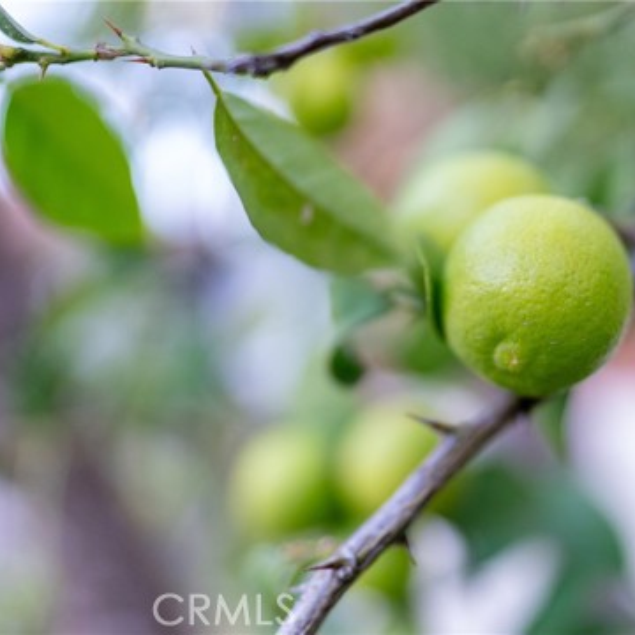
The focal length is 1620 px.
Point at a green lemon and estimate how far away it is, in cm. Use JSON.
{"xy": [537, 295], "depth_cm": 36.8}
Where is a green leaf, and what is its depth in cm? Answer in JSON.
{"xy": [300, 191], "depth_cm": 39.8}
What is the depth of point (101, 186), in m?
0.46
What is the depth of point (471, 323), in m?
0.38
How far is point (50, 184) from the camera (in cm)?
46.0
